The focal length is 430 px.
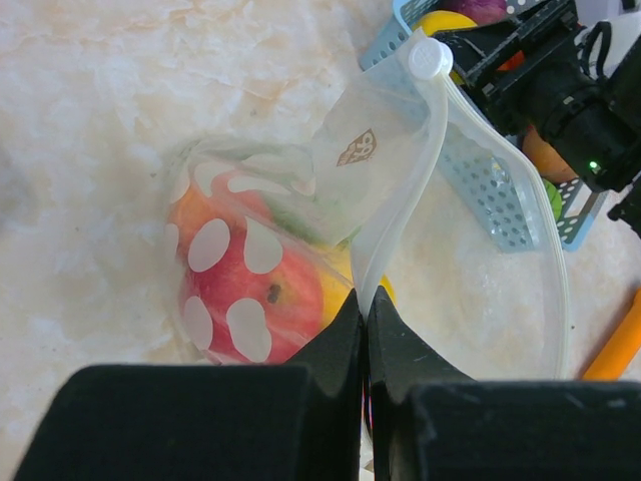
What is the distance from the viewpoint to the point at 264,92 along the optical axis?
39.3cm

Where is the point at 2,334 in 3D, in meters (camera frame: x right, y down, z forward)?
(-0.195, 0.058, 0.288)

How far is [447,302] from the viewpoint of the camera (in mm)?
433

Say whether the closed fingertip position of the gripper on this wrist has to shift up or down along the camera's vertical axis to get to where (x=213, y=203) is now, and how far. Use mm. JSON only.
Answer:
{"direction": "up", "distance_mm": 41}

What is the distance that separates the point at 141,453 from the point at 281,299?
20.0 cm

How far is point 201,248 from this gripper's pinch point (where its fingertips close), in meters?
0.14

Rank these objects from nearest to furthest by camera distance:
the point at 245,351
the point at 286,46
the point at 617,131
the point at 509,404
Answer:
the point at 509,404 < the point at 245,351 < the point at 617,131 < the point at 286,46

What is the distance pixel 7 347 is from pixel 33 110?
15.8cm

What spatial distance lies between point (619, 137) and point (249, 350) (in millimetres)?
294

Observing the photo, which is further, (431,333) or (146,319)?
(431,333)

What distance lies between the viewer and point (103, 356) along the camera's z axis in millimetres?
306

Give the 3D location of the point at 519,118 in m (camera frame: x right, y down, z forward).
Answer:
(0.182, -0.112, 0.378)

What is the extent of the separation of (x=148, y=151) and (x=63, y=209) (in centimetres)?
7.1

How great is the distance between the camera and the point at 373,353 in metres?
0.09

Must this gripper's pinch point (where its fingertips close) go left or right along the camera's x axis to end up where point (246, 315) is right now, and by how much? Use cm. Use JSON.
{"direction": "left", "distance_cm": 5.4}

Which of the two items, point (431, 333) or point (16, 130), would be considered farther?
point (431, 333)

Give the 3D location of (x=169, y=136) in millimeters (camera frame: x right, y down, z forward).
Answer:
(-116, -81, 352)

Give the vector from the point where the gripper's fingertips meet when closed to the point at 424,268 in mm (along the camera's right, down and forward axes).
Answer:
(88, 8, 281)

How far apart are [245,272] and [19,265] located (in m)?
0.17

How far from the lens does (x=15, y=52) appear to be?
321mm

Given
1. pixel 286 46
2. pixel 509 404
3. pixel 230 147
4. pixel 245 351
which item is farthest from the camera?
pixel 286 46

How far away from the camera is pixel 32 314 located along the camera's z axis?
0.30 m

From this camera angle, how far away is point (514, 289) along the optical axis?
0.47m

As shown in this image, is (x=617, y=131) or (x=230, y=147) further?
(x=230, y=147)

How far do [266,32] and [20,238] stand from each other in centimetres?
26.2

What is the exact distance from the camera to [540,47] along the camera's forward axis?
0.34 meters

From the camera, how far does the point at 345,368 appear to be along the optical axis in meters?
0.08
